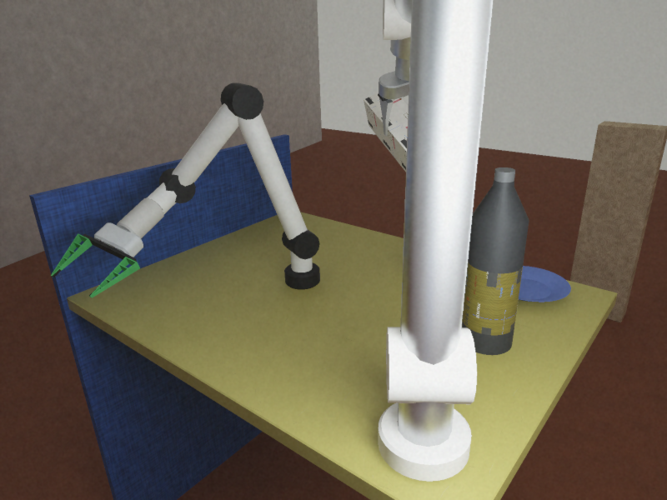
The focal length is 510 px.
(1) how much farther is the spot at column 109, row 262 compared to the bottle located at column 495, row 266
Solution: Looks like 35.3cm.
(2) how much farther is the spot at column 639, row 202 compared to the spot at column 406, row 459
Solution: Looks like 147.7cm.
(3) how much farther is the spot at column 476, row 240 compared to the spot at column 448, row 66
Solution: Looks like 36.2cm.
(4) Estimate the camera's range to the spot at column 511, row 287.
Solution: 81.8cm.
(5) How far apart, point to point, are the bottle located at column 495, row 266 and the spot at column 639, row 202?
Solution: I get 165.8cm.
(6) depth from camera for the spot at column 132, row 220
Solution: Its depth is about 95.5cm.
